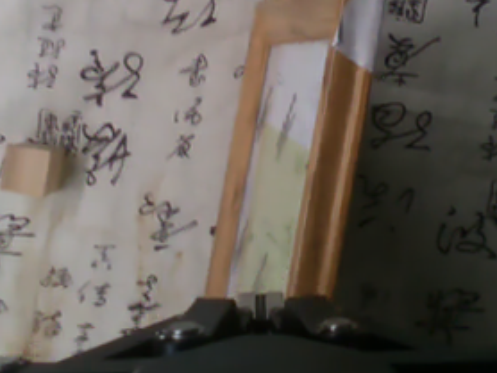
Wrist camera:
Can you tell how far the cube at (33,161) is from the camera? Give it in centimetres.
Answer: 52
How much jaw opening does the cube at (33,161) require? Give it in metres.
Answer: 0.04
